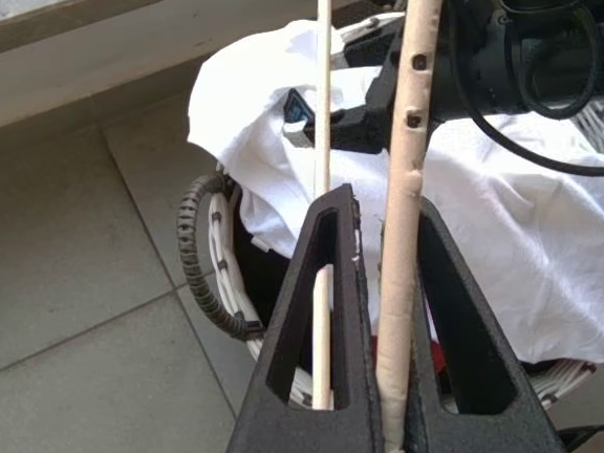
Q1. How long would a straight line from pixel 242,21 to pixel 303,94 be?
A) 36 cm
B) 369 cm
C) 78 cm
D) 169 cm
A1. A)

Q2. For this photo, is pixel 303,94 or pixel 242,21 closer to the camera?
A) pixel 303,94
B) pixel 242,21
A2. A)

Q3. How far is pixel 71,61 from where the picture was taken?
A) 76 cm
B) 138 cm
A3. A)

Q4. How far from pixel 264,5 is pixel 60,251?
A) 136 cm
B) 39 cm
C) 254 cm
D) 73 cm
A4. B)

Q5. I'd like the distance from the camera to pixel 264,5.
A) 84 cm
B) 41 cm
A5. A)

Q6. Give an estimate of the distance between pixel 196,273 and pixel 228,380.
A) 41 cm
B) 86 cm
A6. A)

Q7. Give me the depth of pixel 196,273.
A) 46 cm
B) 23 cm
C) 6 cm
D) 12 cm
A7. A)

